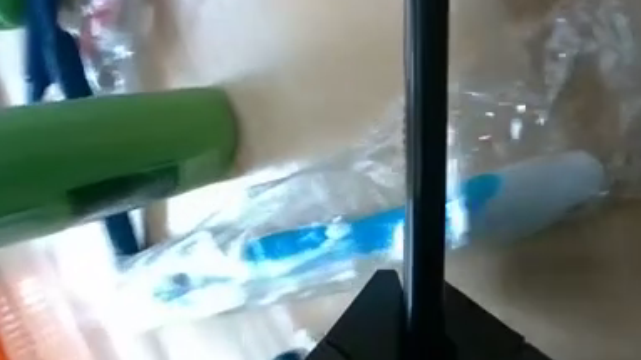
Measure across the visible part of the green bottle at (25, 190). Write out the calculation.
Actual size ≈ 2.6 cm
Endpoints: (13, 108), (32, 236)
Apparent size = √((32 − 13)² + (236 − 108)²) = 129 px
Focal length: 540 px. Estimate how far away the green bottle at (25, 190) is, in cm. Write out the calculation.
Depth = focal length × actual size / apparent size = 540 × 2.6 / 129 = 10.9 cm
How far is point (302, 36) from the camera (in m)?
0.12
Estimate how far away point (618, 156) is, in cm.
8.4
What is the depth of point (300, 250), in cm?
12.5
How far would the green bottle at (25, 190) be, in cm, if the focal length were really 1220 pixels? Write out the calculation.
Depth = focal length × actual size / apparent size = 1220 × 2.6 / 129 = 24.6 cm
